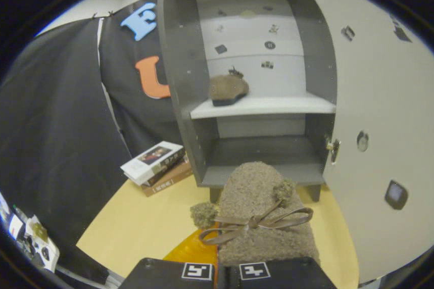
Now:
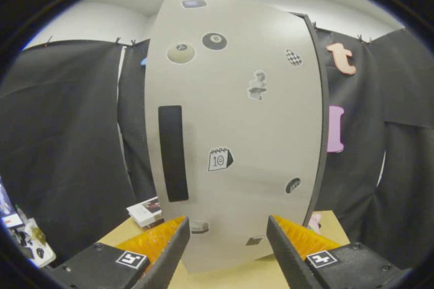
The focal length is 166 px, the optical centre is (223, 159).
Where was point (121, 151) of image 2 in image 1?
[109, 110]
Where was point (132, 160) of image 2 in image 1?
[122, 116]
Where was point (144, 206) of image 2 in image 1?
[140, 159]
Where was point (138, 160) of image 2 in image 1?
[128, 115]
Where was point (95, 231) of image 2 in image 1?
[94, 205]
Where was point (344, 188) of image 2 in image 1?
hidden
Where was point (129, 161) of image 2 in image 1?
[119, 118]
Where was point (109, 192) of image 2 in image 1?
[103, 157]
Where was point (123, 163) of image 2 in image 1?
[113, 122]
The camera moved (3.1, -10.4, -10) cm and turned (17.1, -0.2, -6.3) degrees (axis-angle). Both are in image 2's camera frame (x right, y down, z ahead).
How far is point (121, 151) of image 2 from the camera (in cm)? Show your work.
Same point in image 1: (109, 110)
Lens distortion: too large to triangulate
Estimated depth ~ 97.2 cm
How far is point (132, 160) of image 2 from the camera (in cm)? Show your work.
Same point in image 1: (122, 116)
Lens distortion: too large to triangulate
Estimated depth ~ 97.9 cm
